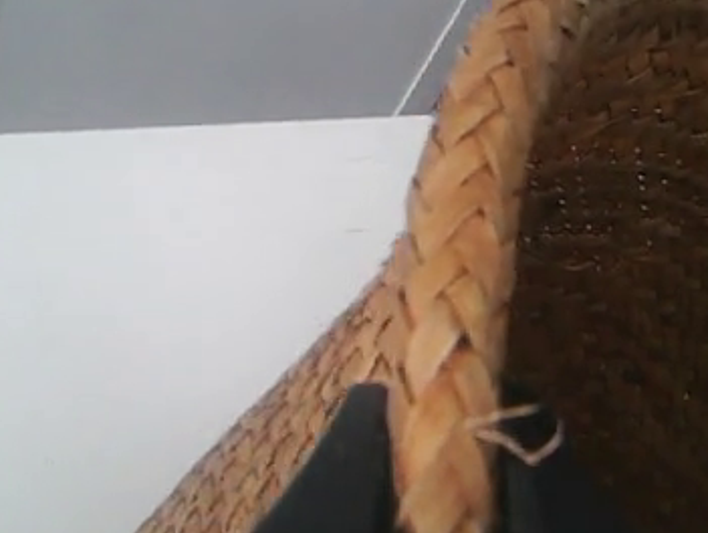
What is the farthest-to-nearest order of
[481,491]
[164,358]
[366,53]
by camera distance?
[366,53] → [164,358] → [481,491]

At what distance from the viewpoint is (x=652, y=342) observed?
0.224 m

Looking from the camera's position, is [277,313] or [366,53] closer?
[277,313]

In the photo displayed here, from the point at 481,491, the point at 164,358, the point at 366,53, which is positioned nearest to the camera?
the point at 481,491

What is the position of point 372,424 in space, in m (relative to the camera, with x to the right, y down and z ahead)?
(0.002, 0.016, 0.105)

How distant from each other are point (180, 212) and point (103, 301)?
0.206ft

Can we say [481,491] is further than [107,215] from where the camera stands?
No

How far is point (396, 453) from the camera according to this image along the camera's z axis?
0.323 ft

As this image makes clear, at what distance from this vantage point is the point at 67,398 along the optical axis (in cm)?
36.9

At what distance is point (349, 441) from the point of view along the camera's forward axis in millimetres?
102

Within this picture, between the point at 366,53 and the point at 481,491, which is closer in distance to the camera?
the point at 481,491

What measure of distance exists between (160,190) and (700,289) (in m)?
0.285

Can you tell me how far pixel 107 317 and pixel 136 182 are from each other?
75 millimetres

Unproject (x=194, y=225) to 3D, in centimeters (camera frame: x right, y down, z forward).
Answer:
(-7.0, -1.9, 44.6)

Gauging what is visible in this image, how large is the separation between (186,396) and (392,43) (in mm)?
661

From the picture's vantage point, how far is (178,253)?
0.432m

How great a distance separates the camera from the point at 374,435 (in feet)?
0.337

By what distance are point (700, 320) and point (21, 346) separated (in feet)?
0.824

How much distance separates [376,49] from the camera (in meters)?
0.978

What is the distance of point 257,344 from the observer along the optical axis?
418 mm

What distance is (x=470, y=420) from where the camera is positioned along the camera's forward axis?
97 mm

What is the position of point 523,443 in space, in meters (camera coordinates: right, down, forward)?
(0.017, 0.018, 0.100)
